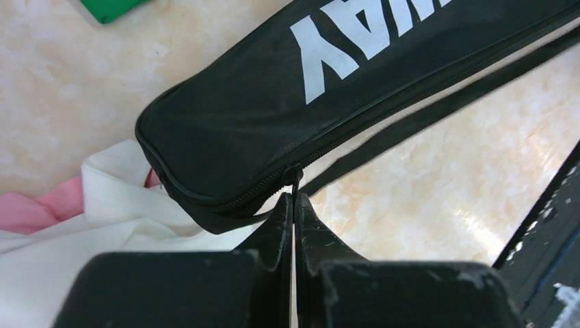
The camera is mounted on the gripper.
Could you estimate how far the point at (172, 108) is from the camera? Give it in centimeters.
Approximately 17.5 cm.
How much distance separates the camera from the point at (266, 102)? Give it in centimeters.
Approximately 17.4 cm.
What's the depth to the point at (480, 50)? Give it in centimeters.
Approximately 20.0 cm.
